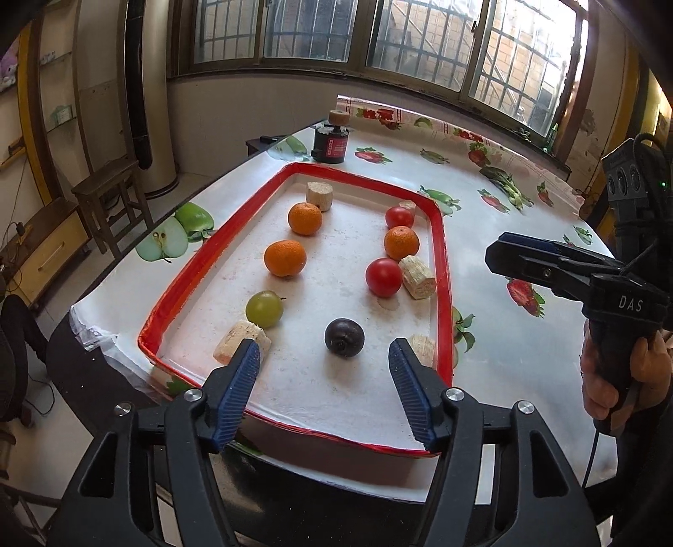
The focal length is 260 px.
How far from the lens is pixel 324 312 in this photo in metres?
0.207

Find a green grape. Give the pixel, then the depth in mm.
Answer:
[264, 308], 177 mm

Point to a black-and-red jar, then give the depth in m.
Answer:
(331, 145), 0.394 m

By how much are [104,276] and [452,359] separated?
322mm

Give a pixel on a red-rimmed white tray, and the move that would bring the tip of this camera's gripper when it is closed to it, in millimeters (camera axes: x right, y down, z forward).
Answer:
(441, 261), offset (119, -50, 113)

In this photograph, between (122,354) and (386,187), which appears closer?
(122,354)

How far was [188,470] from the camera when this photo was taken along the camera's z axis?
43 millimetres

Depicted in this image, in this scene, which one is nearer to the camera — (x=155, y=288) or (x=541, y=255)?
(x=541, y=255)

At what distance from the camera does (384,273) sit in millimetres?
211

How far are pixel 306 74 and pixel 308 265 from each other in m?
1.460

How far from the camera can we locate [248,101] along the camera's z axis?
1.342m

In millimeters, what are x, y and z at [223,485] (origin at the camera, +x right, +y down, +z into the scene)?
(-53, 112, 97)

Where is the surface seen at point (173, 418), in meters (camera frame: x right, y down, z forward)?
(-0.045, 0.043, 0.060)

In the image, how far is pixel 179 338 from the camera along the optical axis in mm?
171

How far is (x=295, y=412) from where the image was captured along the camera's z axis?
5.90 inches

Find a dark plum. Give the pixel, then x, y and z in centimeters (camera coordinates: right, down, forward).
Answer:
[344, 338], at (1.4, 4.1, 16.9)

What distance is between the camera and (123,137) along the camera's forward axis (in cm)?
125.5

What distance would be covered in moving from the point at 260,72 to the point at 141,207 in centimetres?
108.5

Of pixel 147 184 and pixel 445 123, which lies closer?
pixel 445 123

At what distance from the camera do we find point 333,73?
3.630 feet

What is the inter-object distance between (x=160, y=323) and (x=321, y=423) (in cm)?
13.0
